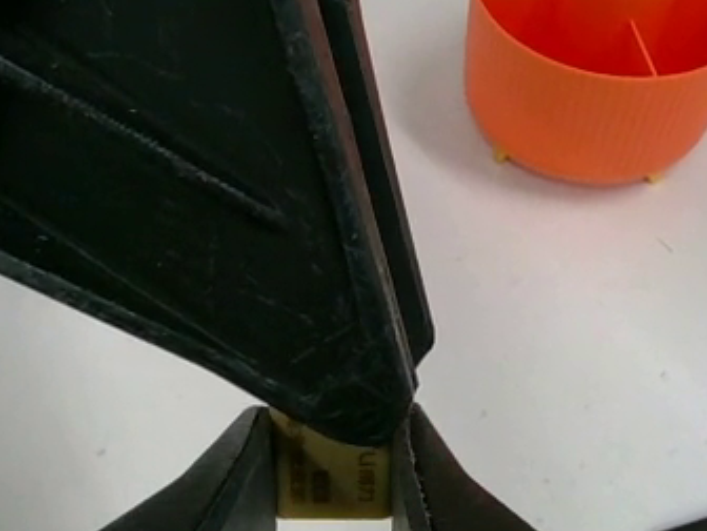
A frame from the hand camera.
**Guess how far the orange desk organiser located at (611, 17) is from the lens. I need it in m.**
0.410

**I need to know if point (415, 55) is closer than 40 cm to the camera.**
No.

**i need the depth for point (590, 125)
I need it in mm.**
413

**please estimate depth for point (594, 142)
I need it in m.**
0.423

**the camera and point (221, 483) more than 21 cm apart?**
No.

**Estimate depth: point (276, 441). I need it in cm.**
13.3

